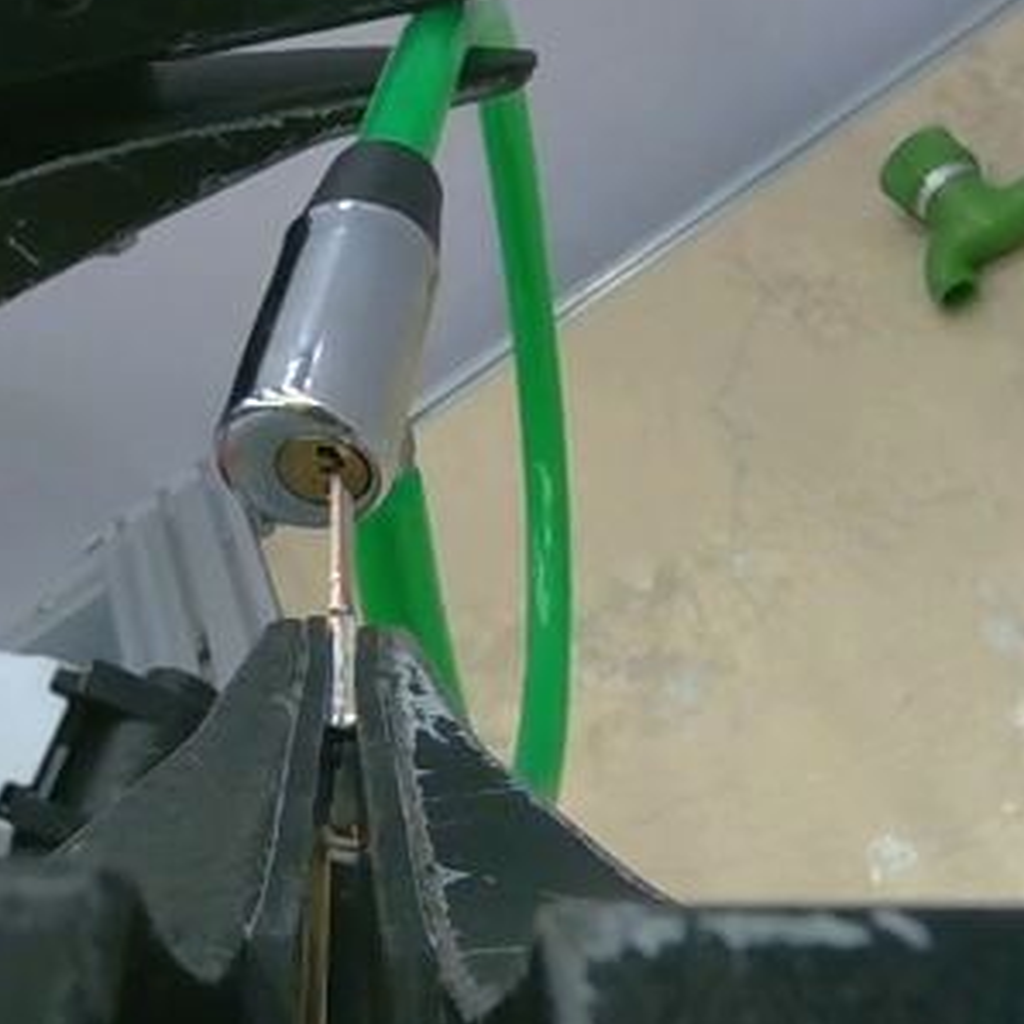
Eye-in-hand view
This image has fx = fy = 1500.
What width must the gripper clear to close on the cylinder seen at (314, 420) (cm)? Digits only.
2.1
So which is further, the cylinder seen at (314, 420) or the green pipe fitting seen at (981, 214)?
green pipe fitting
